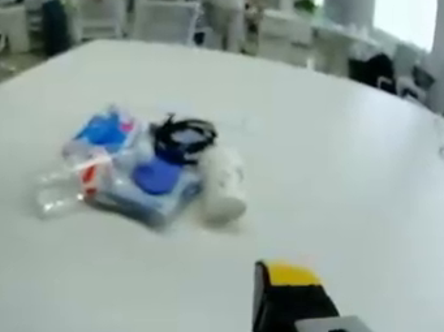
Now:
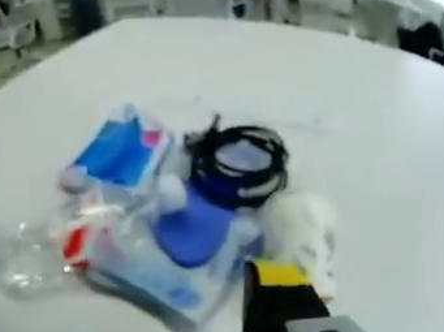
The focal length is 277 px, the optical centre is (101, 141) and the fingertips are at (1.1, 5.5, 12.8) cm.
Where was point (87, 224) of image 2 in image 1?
[98, 162]
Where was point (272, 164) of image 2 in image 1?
[207, 140]
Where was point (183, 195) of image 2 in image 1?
[152, 152]
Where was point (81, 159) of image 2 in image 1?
[78, 136]
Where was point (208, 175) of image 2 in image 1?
[166, 146]
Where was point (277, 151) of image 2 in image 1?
[212, 136]
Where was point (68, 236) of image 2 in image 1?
[87, 168]
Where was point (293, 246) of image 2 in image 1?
[215, 172]
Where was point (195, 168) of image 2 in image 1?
[157, 142]
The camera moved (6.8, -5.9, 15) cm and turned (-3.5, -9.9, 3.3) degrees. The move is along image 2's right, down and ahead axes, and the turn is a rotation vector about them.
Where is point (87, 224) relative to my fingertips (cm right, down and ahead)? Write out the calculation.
In image 1: (98, 162)
Lens distortion: small
Corrected for the turn = (98, 162) rotated by (3.5, 9.9, -3.3) degrees = (147, 144)
Parallax in y = 144 - 224 = -80 px
Pixels from centre = 144 - 141 = 3 px
Depth = (focal length * move down - pixels from centre * move ahead) / parallax = (277 * (-5.9) - 3 * 15) / (-80) = (-1634.3 - 45) / (-80) = -1679.3 / (-80) = 21.0 cm
Right of the camera: about -1.1 cm
Down from the camera: about 6.5 cm
From the fingertips = (right, down, depth) - fingertips = (-1.1, 6.5, 21.0) - (1.1, 5.5, 12.8) = (-2.2, 1.0, 8.2) cm
Is that point where the fingertips would close? no
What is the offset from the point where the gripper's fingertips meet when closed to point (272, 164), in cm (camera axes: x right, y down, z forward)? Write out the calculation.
In image 1: (207, 140)
Lens distortion: significant, but it mostly cancels in the depth
Corrected for the turn = (207, 140) rotated by (3.5, 9.9, -3.3) degrees = (266, 114)
Parallax in y = 114 - 164 = -50 px
Pixels from centre = 114 - 141 = -27 px
Depth = (focal length * move down - pixels from centre * move ahead) / parallax = (277 * (-5.9) - (-27) * 15) / (-50) = (-1634.3 - (-405)) / (-50) = -1229.3 / (-50) = 24.6 cm
Right of the camera: about 17.6 cm
Down from the camera: about 2.4 cm
From the fingertips = (right, down, depth) - fingertips = (17.6, 2.4, 24.6) - (1.1, 5.5, 12.8) = (16.5, -3.1, 11.8) cm
Is that point where the fingertips would close? no
